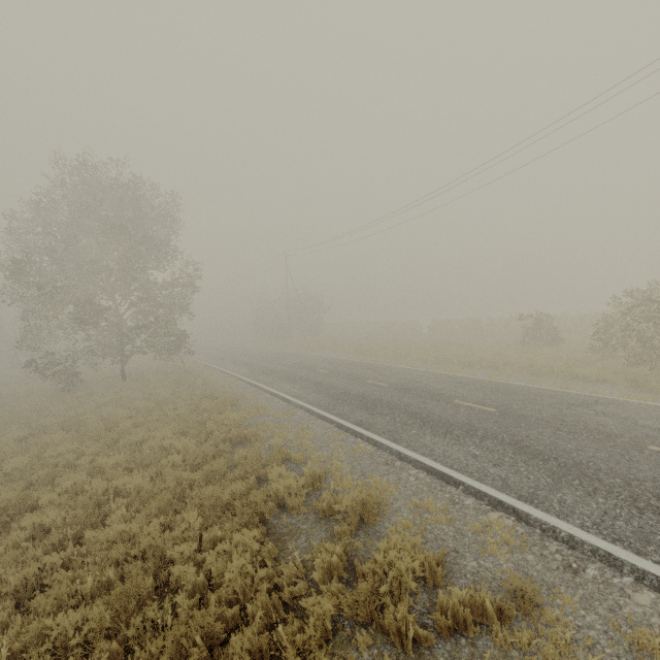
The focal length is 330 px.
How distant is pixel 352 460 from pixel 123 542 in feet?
16.6

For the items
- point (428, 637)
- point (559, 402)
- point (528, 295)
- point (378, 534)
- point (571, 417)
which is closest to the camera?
point (428, 637)

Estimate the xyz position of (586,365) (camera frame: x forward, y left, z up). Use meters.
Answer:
(14.71, -11.42, -1.59)

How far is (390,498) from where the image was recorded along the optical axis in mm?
6598

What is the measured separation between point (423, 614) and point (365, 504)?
74.2 inches

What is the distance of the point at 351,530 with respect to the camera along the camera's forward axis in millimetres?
5648

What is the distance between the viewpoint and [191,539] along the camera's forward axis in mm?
6000

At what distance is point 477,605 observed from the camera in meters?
3.94

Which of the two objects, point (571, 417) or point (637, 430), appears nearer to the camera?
point (637, 430)

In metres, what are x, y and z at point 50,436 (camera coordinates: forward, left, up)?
(12.06, 10.23, -3.90)

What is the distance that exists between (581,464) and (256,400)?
12.1 m

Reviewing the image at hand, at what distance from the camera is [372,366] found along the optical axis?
19266 millimetres

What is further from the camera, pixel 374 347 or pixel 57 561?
pixel 374 347

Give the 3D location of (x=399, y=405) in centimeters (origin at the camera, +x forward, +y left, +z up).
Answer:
(1148, -242, -264)

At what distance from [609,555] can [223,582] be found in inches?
215

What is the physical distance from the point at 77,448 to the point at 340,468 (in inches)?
375

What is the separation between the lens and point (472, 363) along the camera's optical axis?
1773cm

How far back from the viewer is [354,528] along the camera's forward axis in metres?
5.57

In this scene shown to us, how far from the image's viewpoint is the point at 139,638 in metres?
4.34

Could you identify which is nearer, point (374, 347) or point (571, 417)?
point (571, 417)

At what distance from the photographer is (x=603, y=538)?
4.80m

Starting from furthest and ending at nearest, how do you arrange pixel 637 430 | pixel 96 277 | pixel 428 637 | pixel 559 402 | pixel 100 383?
pixel 100 383, pixel 96 277, pixel 559 402, pixel 637 430, pixel 428 637
